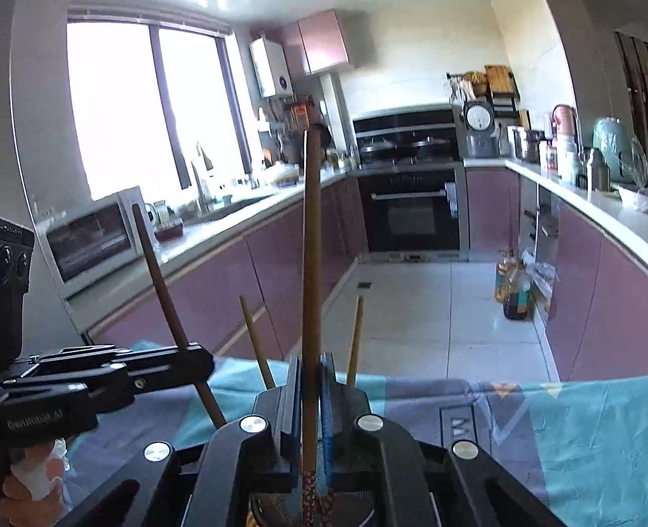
(1) Guess how far the spot at (x=270, y=112) is from the lens.
Solution: Depth: 2.22 metres.
(2) Need depth of the spot at (x=531, y=237) from the camera.
Solution: Approximately 1.41 metres.
(3) How far off is the spot at (x=152, y=97) from whoever took this picture?
Solution: I'd say 1.41 metres.
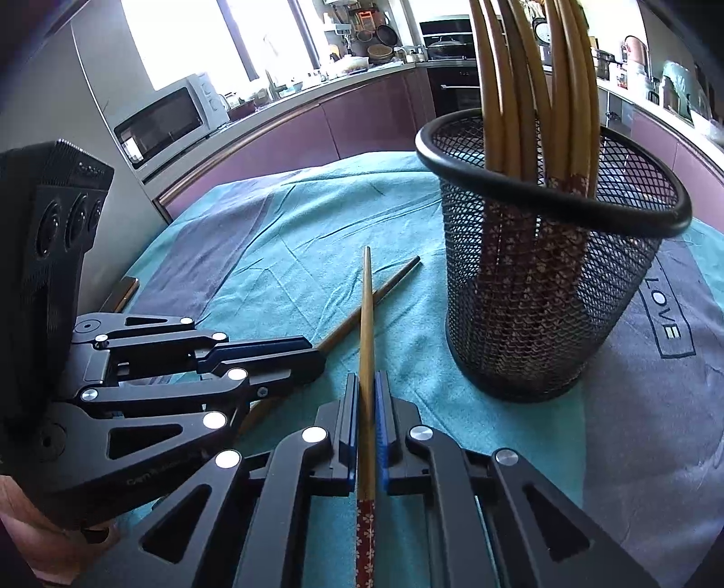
(4) Guess how far the spot at (x=492, y=113) is from the lens.
Solution: Depth: 0.08 metres.
(5) Need depth of the spot at (x=374, y=90) from the camera.
Solution: Approximately 1.11 metres.
(6) How far off is the spot at (x=178, y=285) from whoever took this picture?
Solution: I'd say 0.24 metres.
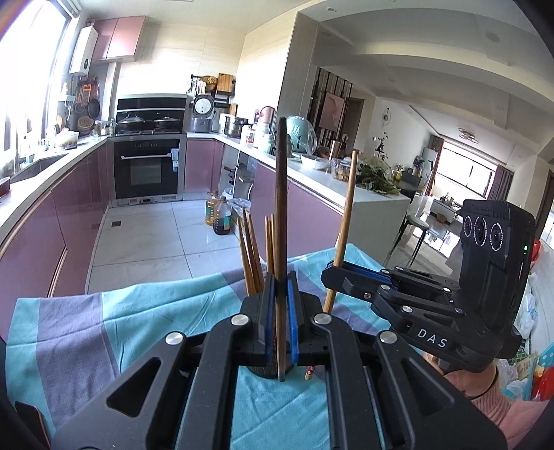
(7) Guess how far the spot at (x=202, y=344) is from the lens.
Solution: Depth: 0.07 metres.
(8) Need depth of the spot at (x=459, y=245) from the camera.
Solution: Approximately 3.11 metres.
(9) How far off is the spot at (x=370, y=54) from whoever took this picture?
Solution: I'd say 1.72 metres.
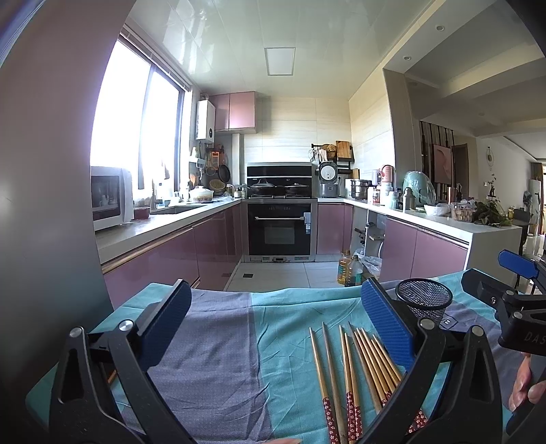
(10) Guess how far the spot at (x=183, y=337) is from the lens.
Solution: Depth: 0.26 metres.
(11) Need depth of the spot at (x=101, y=147) from the camera.
Solution: Approximately 0.95 metres.
(12) How far off is the spot at (x=180, y=342) from whoever took this picture?
Solution: I'd say 0.25 metres.
